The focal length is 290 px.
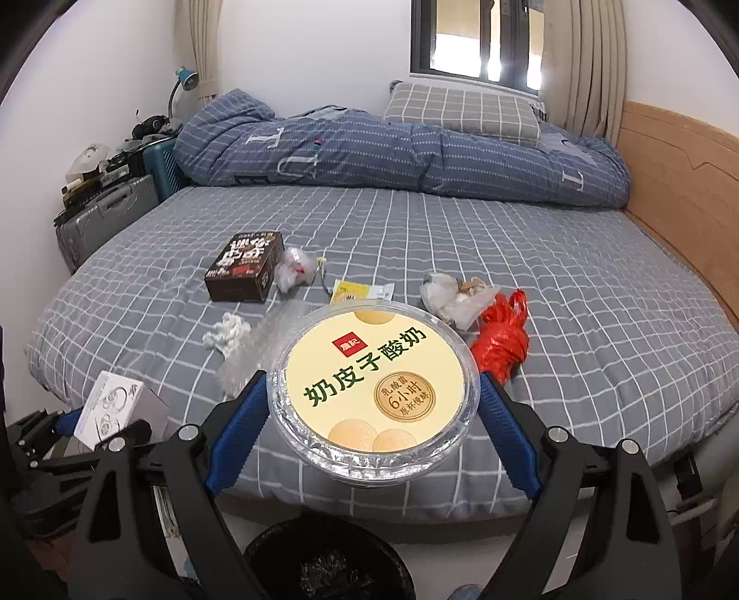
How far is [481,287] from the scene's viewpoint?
1.253ft

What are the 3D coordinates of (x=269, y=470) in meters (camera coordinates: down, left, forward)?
(0.161, 0.102, 0.224)

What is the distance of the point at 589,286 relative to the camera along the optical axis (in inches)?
17.46

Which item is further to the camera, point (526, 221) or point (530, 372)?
point (526, 221)

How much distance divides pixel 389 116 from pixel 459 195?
0.417 metres

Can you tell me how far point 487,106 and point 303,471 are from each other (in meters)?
1.208

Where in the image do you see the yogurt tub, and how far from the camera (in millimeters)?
(374,383), 102 millimeters

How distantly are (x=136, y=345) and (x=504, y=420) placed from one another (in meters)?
0.461

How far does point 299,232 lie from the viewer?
1.934 feet

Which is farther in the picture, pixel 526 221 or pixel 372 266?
pixel 526 221

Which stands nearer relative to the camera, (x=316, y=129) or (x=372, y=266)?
(x=372, y=266)

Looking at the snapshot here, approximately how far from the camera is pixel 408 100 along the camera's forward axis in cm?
91.9

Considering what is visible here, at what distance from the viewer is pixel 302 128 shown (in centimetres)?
80.5

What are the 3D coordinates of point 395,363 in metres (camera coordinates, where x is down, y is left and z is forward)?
(0.024, -0.007, 0.110)

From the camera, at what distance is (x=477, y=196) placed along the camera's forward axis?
843 millimetres

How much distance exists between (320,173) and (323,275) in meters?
0.557

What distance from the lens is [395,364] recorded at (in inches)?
4.30

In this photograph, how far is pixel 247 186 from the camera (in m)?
0.920
